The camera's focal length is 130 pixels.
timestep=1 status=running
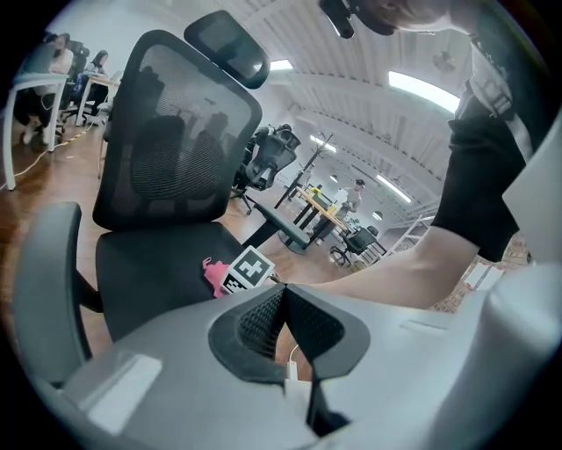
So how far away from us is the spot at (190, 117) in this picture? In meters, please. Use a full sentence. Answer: The spot at (190, 117) sits 0.263 meters from the camera.
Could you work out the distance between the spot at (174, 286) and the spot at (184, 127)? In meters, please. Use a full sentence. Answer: Going straight from the spot at (174, 286) to the spot at (184, 127) covers 0.419 meters.
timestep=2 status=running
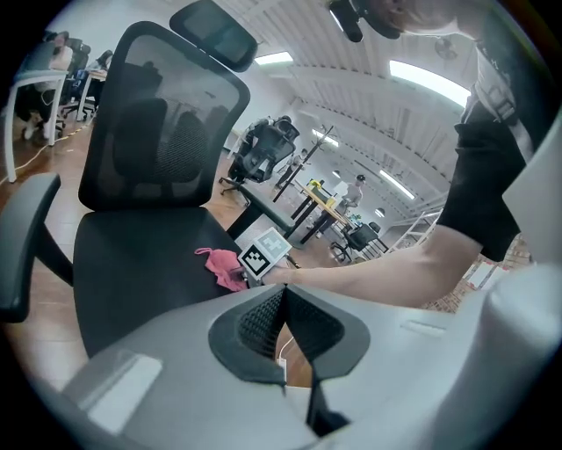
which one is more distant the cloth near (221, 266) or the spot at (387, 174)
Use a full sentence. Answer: From the camera's viewpoint, the farther of the cloth near (221, 266) and the spot at (387, 174) is the spot at (387, 174).
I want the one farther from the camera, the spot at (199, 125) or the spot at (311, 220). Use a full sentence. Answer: Measured from the camera, the farther of the spot at (199, 125) and the spot at (311, 220) is the spot at (311, 220).
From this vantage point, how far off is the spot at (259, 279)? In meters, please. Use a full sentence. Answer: Looking through the camera, the spot at (259, 279) is about 0.255 meters away.
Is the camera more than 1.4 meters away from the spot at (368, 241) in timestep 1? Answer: Yes.
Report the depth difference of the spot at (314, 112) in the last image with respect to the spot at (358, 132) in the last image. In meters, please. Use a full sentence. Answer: Taking the spot at (358, 132) in the last image as the reference, the spot at (314, 112) in the last image is farther away by 0.595 meters.
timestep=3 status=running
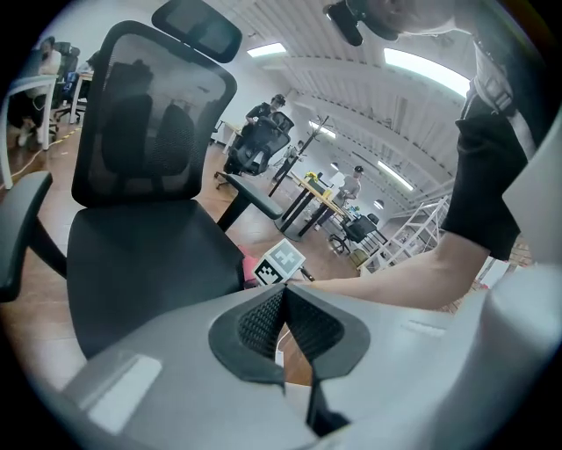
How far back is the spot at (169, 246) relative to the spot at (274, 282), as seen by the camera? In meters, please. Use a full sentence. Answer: With the spot at (274, 282) set to zero depth, the spot at (169, 246) sits at 0.068 meters.
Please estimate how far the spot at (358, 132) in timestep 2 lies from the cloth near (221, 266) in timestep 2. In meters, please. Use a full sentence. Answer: The vector from the spot at (358, 132) in timestep 2 to the cloth near (221, 266) in timestep 2 has a length of 3.763 meters.
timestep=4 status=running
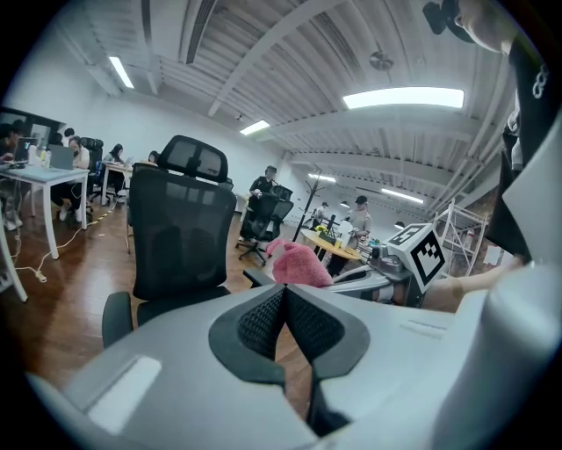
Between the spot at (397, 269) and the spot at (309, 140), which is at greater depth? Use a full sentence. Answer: Of the spot at (397, 269) and the spot at (309, 140), the camera is farther from the spot at (309, 140).
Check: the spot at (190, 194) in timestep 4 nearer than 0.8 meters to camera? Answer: Yes.
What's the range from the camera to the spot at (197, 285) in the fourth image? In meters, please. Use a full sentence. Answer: The spot at (197, 285) in the fourth image is at a depth of 0.512 meters.
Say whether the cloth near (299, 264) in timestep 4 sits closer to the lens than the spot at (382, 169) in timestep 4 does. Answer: Yes.
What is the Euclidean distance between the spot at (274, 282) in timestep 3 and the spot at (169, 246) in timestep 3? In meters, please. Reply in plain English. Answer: Straight-line distance, the spot at (274, 282) in timestep 3 to the spot at (169, 246) in timestep 3: 0.317 meters.
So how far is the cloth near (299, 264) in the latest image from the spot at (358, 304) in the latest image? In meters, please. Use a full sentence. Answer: As the crow flies, the cloth near (299, 264) in the latest image to the spot at (358, 304) in the latest image is 0.109 meters.
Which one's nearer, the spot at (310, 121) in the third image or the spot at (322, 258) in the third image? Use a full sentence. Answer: Depth-wise, of the spot at (310, 121) in the third image and the spot at (322, 258) in the third image, the nearer is the spot at (322, 258) in the third image.
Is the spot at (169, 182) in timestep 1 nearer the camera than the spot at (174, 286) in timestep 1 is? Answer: No.
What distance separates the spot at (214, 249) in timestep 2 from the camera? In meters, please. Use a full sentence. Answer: Measured from the camera, the spot at (214, 249) in timestep 2 is 0.396 meters away.
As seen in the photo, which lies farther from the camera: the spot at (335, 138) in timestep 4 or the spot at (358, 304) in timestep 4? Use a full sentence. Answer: Of the spot at (335, 138) in timestep 4 and the spot at (358, 304) in timestep 4, the more remote from the camera is the spot at (335, 138) in timestep 4.
